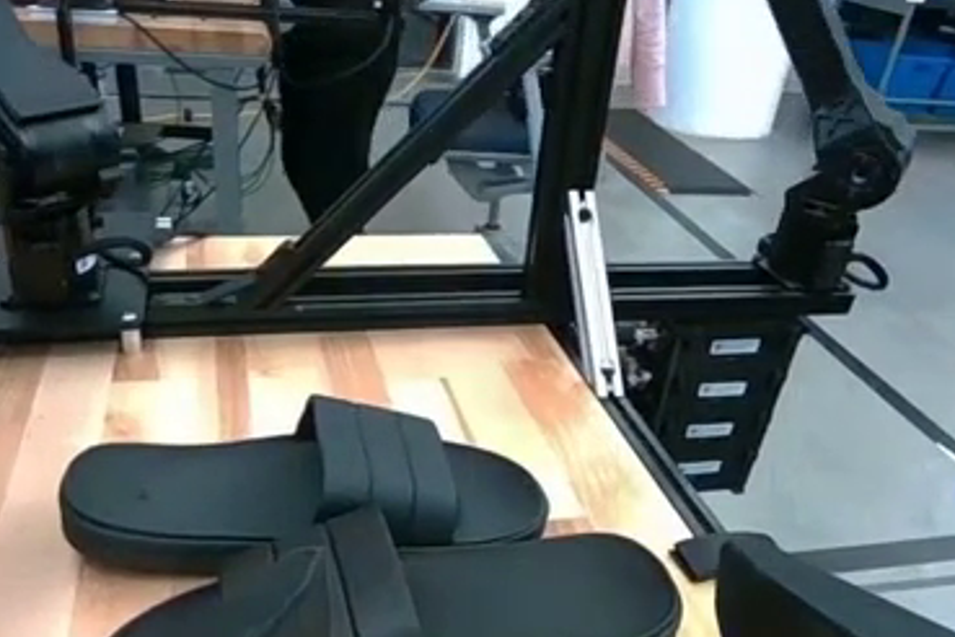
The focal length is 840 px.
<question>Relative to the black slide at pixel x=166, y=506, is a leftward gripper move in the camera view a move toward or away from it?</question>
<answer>toward</answer>
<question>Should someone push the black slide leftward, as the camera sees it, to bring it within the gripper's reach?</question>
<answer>no</answer>
